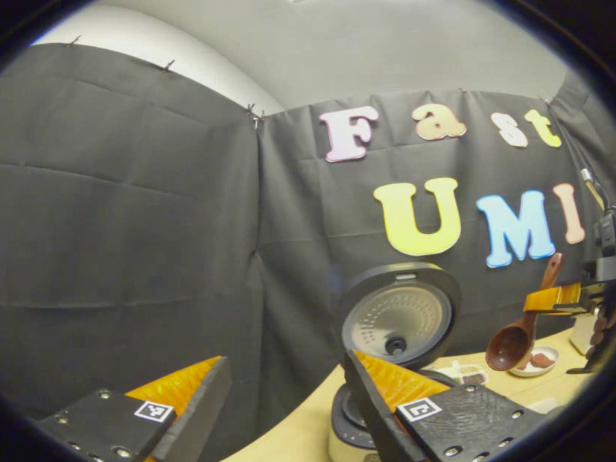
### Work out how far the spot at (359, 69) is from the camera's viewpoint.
Approx. 215.9 centimeters.

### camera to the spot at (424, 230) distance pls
Approx. 85.4 centimeters.

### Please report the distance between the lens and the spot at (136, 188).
Approx. 60.9 centimeters.

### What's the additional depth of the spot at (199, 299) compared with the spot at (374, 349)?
Approx. 34.8 centimeters.

